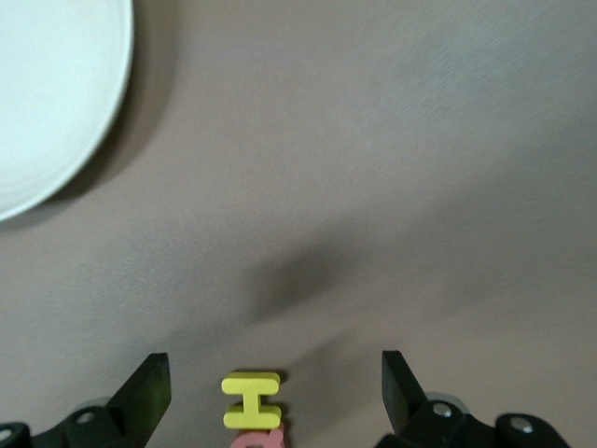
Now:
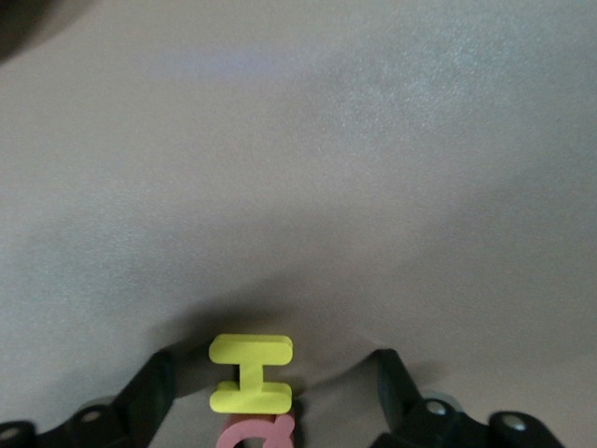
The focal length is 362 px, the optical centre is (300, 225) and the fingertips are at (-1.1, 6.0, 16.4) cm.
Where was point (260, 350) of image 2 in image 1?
[256, 384]
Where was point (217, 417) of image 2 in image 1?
[230, 430]
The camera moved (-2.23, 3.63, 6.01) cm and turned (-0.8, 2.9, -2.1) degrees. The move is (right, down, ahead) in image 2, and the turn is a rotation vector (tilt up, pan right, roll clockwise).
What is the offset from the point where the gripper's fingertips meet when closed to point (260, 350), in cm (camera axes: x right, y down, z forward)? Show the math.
Same point in image 1: (256, 384)
Lens distortion: small
Corrected for the turn = (256, 384) rotated by (0.8, -2.9, 2.1) degrees = (232, 377)
Disparity in x = 232 − 260 = -28 px
Pixels from centre = 232 − 300 = -68 px
Depth = (focal length × move right − pixels from centre × move ahead) ÷ disparity = (362 × (-2.23) − (-68) × 6.01) ÷ (-28) = (-807.26 − (-408.68)) ÷ (-28) = -398.58 ÷ (-28) = 14.2 cm
Right of the camera = (x − centre x) × depth ÷ focal length = (260 − 300) × 14.2 ÷ 362 = -1.6 cm
Down from the camera = (y − centre y) × depth ÷ focal length = (350 − 225) × 14.2 ÷ 362 = 4.9 cm
Offset = (right, down, depth) − fingertips = (-1.6, 4.9, 14.2) − (-1.1, 6.0, 16.4) = (-0.5, -1.1, -2.2) cm
Between the fingers? maybe
